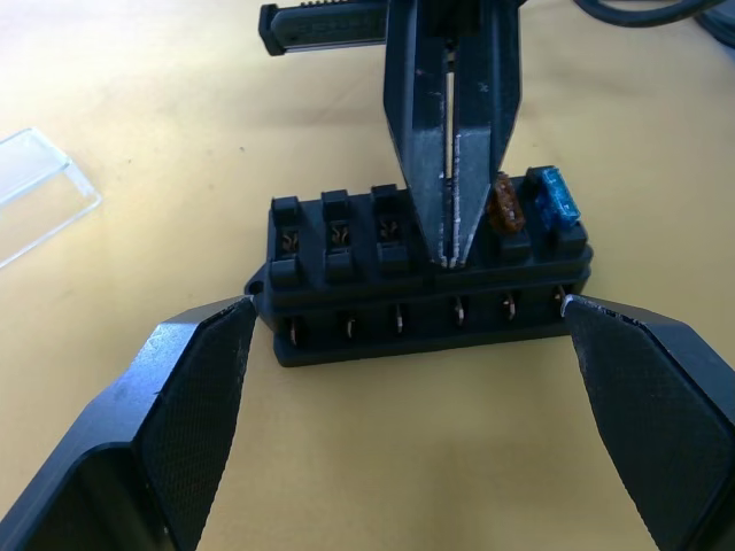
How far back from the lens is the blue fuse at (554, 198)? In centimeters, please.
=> Its depth is about 12.0 cm.
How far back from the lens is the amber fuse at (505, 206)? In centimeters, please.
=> Its depth is about 12.0 cm.
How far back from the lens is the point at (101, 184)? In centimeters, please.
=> Its depth is about 19.8 cm.
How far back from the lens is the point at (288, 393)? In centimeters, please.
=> Its depth is about 13.5 cm.
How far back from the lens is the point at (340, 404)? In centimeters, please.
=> Its depth is about 13.1 cm.
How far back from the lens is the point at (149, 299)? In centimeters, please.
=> Its depth is about 15.8 cm.
